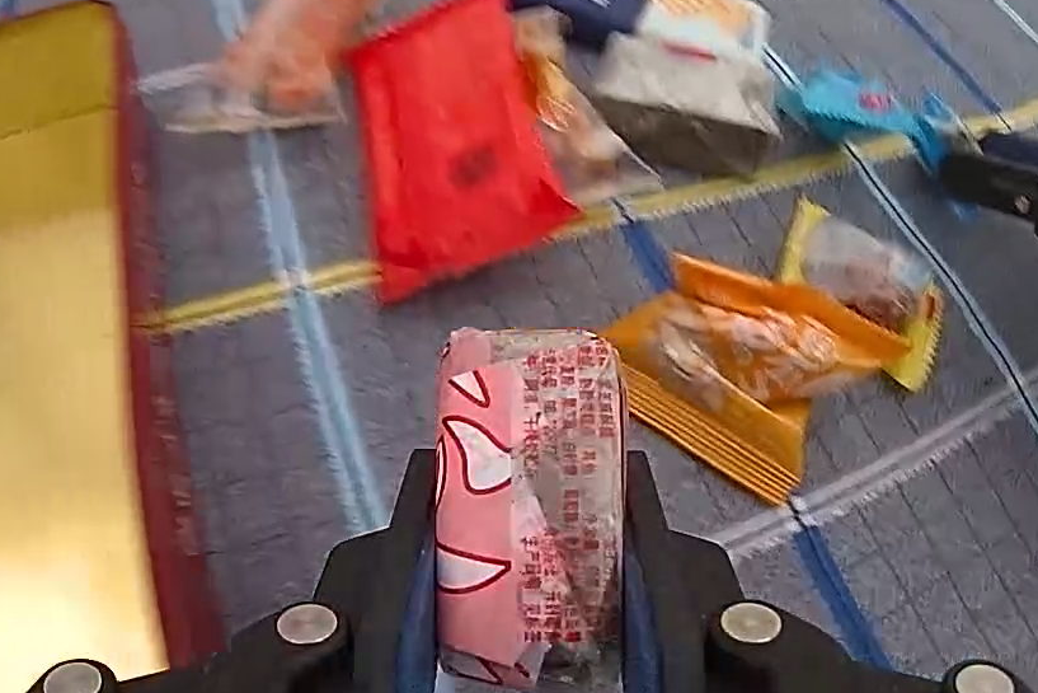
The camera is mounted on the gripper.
**Question:** Let me know whether the pink snack pack @ 532,412 exceeds 0.04 meters in width.
a. No b. Yes
**Answer:** a

**Question:** Range to the pink snack pack @ 532,412?
a. 0.10 meters b. 0.35 meters c. 0.19 meters
**Answer:** a

